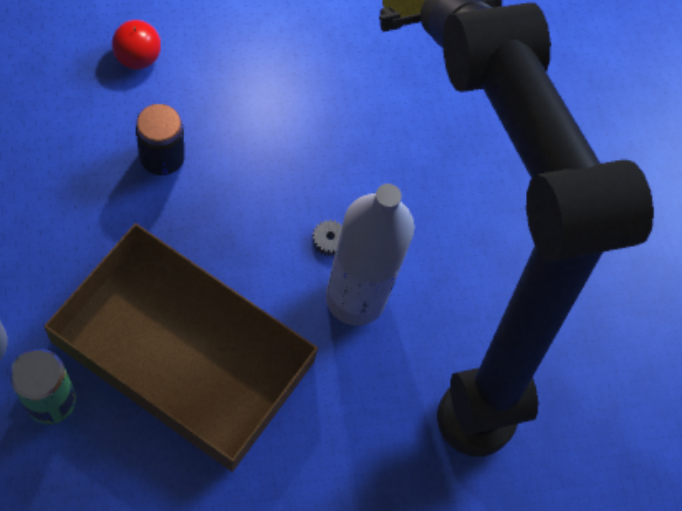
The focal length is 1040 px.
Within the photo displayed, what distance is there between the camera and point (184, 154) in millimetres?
1539

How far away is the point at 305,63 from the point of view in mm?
1647

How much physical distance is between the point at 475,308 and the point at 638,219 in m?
0.577

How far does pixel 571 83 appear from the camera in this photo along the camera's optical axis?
168.7 centimetres

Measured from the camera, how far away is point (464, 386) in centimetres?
129.8

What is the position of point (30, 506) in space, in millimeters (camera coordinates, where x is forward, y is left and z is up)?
(1316, 399, -323)

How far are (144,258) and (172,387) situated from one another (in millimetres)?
197

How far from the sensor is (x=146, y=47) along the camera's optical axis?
1.559 m

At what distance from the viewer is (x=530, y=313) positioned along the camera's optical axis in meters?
1.090

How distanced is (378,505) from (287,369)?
0.222m

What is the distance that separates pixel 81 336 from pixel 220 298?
0.649 feet

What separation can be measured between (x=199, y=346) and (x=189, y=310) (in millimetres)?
56

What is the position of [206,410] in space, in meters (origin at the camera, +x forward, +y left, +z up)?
(1.391, 0.182, -0.210)

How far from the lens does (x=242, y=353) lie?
56.34 inches

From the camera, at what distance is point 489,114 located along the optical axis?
1.644 meters

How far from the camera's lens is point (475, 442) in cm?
138.1

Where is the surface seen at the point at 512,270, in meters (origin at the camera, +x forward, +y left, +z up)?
(1.534, -0.253, -0.022)
